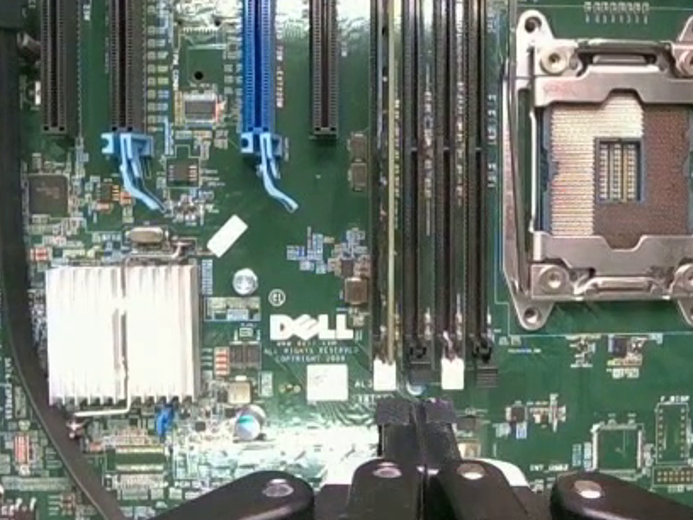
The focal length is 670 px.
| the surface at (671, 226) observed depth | 21.4 cm. |
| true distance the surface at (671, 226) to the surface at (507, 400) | 7.8 cm. |
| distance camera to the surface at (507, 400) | 22.1 cm. |
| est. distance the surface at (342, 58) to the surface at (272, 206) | 5.2 cm. |
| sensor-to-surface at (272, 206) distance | 21.4 cm. |
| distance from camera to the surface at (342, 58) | 21.0 cm. |
